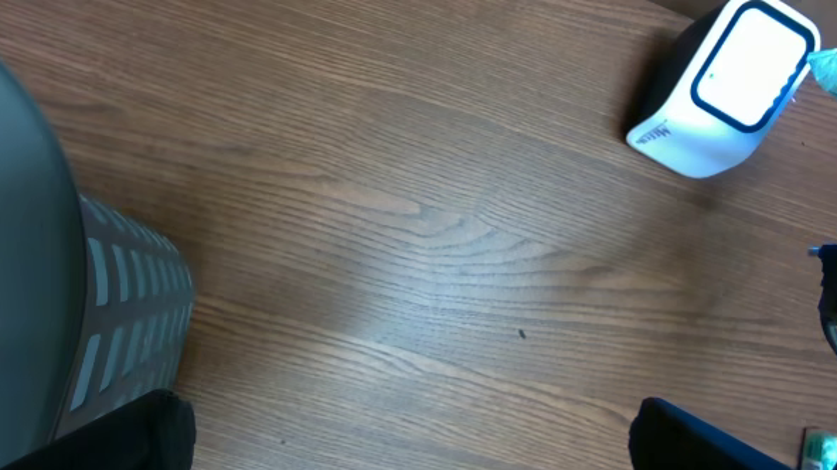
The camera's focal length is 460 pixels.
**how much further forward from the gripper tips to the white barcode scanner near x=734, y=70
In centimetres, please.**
Approx. 31.7 centimetres

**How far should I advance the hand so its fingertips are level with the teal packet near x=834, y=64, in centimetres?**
Approx. 24.9 centimetres

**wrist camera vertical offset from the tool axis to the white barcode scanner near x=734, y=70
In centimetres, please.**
Up 4.6 centimetres

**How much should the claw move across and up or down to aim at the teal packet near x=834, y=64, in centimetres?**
Right 27.6 centimetres, up 5.4 centimetres

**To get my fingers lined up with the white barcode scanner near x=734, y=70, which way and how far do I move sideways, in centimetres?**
Right 25.8 centimetres

